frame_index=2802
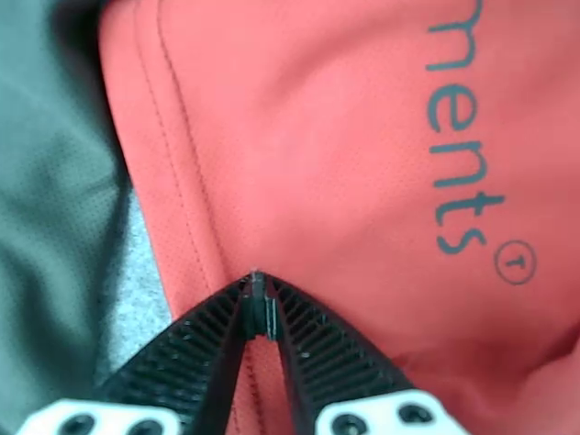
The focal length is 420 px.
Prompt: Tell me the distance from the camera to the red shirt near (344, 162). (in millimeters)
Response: 112

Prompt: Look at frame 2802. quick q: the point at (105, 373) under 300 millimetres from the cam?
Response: Yes

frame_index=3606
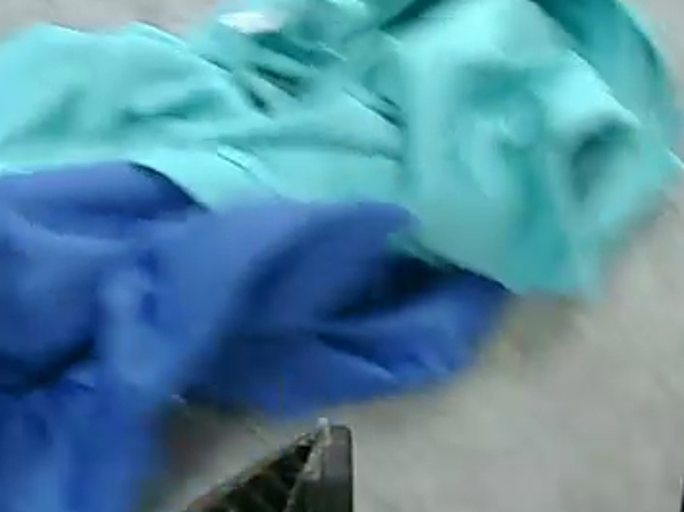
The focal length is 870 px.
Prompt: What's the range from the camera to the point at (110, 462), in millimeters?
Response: 268

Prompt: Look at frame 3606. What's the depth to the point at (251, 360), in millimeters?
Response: 287

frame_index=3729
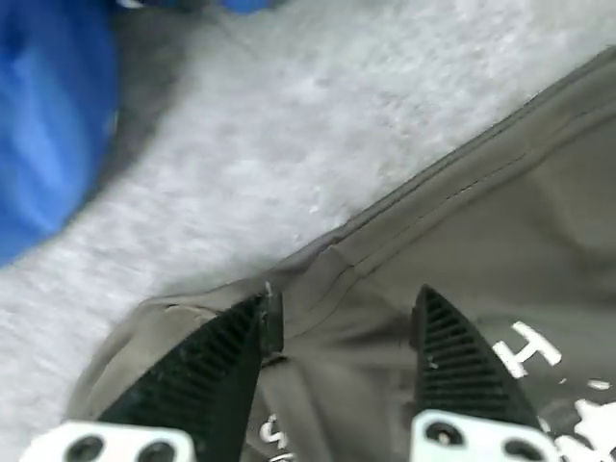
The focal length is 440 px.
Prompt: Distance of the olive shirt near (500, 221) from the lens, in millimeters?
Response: 153

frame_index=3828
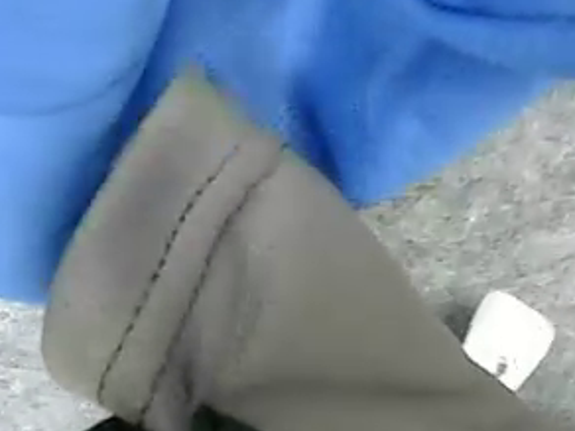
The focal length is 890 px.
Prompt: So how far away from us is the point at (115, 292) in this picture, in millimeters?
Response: 122

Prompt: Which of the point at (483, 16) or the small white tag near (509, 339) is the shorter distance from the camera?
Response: point at (483, 16)

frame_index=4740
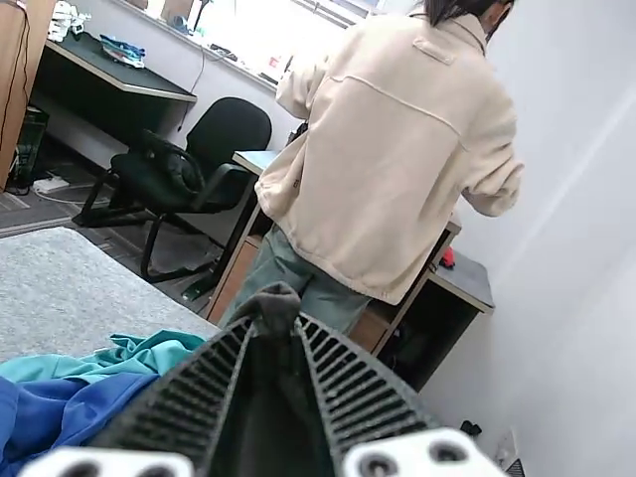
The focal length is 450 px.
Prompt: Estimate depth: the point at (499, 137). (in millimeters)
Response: 971

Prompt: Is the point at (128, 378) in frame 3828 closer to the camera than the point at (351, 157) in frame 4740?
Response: Yes

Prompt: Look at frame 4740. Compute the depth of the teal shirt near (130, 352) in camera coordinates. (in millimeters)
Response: 508

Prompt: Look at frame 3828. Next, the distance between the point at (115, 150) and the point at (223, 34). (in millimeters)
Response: 28

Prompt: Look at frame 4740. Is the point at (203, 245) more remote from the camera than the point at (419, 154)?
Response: Yes

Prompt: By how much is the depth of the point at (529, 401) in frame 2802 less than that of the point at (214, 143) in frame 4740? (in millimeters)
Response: 2123

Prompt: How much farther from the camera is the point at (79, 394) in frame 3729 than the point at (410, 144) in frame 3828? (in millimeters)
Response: 59

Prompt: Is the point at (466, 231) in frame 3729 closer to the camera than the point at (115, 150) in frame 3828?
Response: No

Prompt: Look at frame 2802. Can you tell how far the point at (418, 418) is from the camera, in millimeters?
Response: 76

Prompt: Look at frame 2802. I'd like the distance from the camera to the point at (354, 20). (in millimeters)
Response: 105

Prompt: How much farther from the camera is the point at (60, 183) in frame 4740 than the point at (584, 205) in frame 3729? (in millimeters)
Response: 2183

